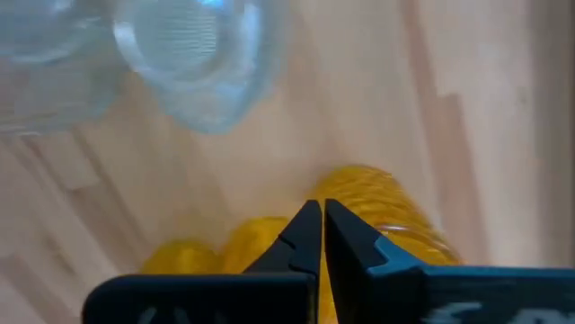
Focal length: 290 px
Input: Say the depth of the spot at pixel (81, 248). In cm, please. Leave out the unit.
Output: 28.3
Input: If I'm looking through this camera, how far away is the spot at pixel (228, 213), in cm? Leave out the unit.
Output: 22.0
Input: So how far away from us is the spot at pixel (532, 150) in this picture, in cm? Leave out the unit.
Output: 20.7
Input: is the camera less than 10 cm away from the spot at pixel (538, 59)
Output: No.
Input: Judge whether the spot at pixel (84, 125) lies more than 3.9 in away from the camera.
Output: Yes.
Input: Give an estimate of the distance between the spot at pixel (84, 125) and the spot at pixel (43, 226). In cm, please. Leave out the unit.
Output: 12.4
